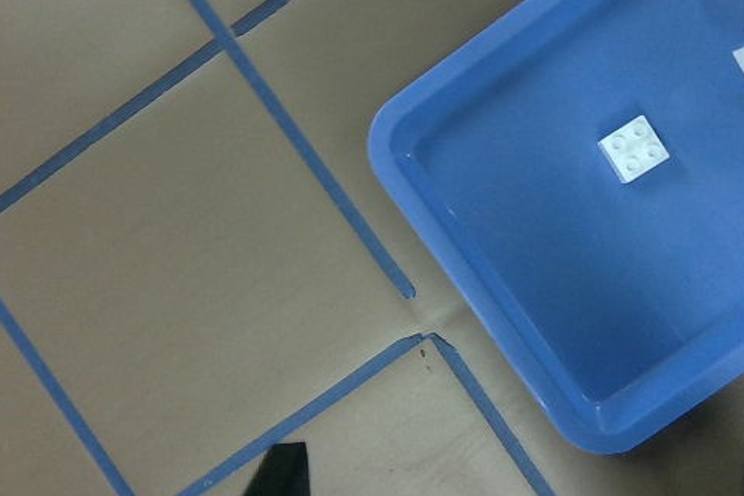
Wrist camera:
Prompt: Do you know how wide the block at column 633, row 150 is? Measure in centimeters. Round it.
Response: 4 cm

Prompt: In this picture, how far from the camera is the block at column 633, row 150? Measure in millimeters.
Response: 478 mm

